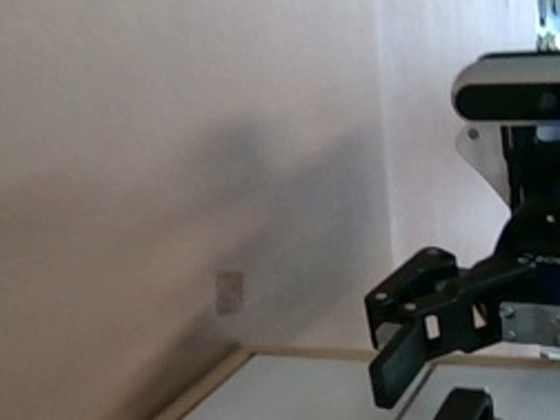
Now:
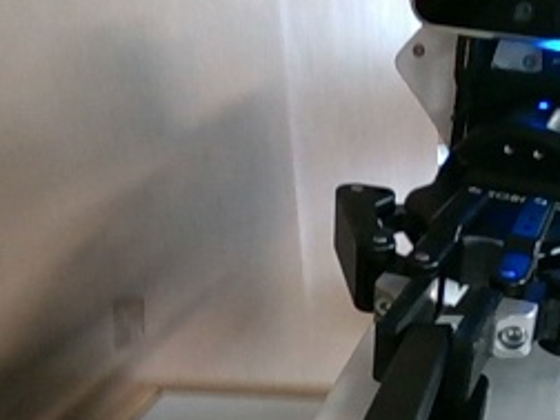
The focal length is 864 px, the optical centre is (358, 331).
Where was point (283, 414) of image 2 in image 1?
[358, 374]
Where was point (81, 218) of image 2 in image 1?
[190, 201]
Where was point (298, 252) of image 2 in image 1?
[389, 243]
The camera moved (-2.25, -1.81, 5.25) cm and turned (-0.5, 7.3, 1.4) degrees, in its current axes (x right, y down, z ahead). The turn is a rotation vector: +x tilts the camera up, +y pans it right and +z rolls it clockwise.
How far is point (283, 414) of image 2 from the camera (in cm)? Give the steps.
In image 1: (358, 374)
Lens distortion: small
With the camera's turn undone = (358, 374) rotated by (0.5, -7.3, -1.4) degrees = (248, 368)
Parallax in y = 368 - 414 = -46 px
Pixels from centre = 368 - 331 = 37 px
Depth = (focal length · move down - pixels from centre · move ahead) / parallax = (864 · (-1.81) - 37 · 5.25) / (-46) = (-1563.84 - 194.25) / (-46) = -1758.09 / (-46) = 38.2 cm
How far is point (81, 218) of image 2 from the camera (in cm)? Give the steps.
In image 1: (190, 201)
Lens distortion: small
With the camera's turn undone = (190, 201) rotated by (0.5, -7.3, -1.4) degrees = (69, 194)
Parallax in y = 194 - 218 = -24 px
Pixels from centre = 194 - 331 = -137 px
Depth = (focal length · move down - pixels from centre · move ahead) / parallax = (864 · (-1.81) - (-137) · 5.25) / (-24) = (-1563.84 - (-719.25)) / (-24) = -844.59 / (-24) = 35.2 cm
